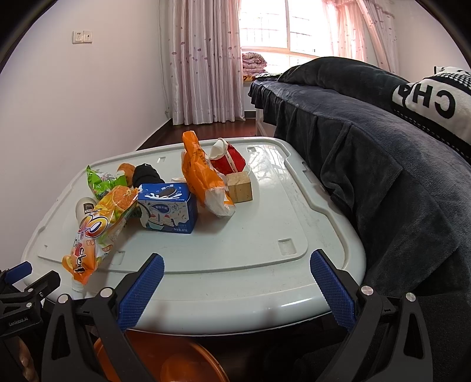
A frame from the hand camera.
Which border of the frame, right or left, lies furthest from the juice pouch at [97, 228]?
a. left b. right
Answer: b. right
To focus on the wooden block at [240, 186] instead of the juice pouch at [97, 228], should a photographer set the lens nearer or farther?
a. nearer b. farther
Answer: b. farther
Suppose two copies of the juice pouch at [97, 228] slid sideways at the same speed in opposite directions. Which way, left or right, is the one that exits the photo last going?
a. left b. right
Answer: b. right
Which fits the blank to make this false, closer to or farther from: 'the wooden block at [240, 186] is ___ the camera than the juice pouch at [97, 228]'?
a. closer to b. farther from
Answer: a. closer to
